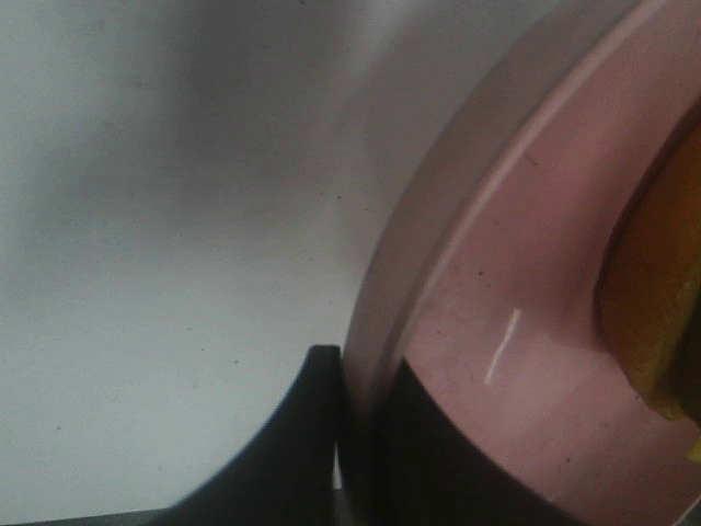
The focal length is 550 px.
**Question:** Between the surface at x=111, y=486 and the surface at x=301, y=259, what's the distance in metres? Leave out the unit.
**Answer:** 0.110

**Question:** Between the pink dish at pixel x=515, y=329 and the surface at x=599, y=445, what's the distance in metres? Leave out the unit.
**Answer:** 0.055

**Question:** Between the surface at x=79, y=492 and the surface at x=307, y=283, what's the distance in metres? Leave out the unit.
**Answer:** 0.111

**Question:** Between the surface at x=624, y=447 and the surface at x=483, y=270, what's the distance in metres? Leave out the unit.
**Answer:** 0.085

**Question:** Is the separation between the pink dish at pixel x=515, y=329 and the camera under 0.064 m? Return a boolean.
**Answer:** false

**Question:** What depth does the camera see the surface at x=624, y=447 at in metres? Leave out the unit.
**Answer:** 0.158

